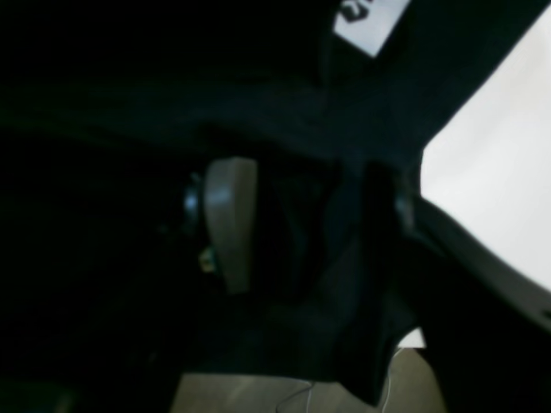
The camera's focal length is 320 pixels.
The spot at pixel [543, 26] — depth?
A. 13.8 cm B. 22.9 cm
A
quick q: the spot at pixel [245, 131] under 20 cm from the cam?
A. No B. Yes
B
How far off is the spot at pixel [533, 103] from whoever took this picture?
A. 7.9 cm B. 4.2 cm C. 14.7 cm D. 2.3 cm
C
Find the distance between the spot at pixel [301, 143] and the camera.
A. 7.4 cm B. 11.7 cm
B
